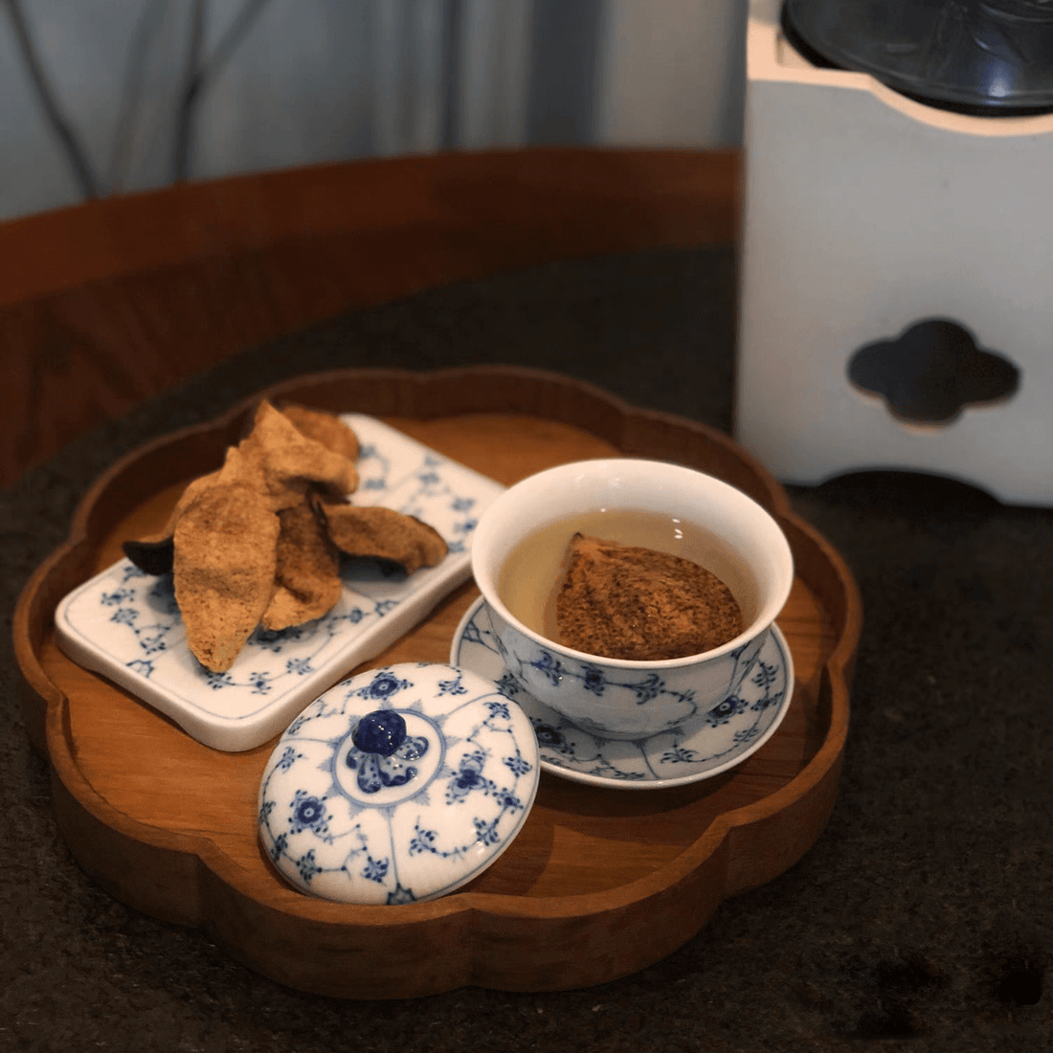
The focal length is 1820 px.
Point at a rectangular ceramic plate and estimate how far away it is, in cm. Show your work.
Pixel: (288, 657)
Edge pixels: (122, 685), (501, 490)
Span in the image = sqrt((501 - 122)^2 + (685 - 490)^2) = 426 px
Real span ≈ 14.7 cm
Distance = focal length * real span / span in the image = 1820 * 14.7 / 426 = 62.8 cm
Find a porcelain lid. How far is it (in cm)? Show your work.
Pixel: (398, 785)
Edge pixels: (263, 845), (528, 726)
Span in the image = sqrt((528 - 263)^2 + (845 - 726)^2) = 290 px
Real span ≈ 8.6 cm
Distance = focal length * real span / span in the image = 1820 * 8.6 / 290 = 54.0 cm
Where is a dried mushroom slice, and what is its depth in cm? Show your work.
Pixel: (640, 603)
Edge pixels: (560, 589), (741, 620)
Span in the image = sqrt((741 - 560)^2 + (620 - 589)^2) = 184 px
Real span ≈ 5.9 cm
Distance = focal length * real span / span in the image = 1820 * 5.9 / 184 = 58.4 cm
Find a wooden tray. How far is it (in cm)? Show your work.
Pixel: (571, 834)
Edge pixels: (28, 727), (842, 733)
Span in the image = sqrt((842 - 28)^2 + (733 - 727)^2) = 814 px
Real span ≈ 25.7 cm
Distance = focal length * real span / span in the image = 1820 * 25.7 / 814 = 57.5 cm
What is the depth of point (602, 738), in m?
0.59
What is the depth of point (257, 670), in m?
0.61
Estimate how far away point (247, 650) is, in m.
0.61
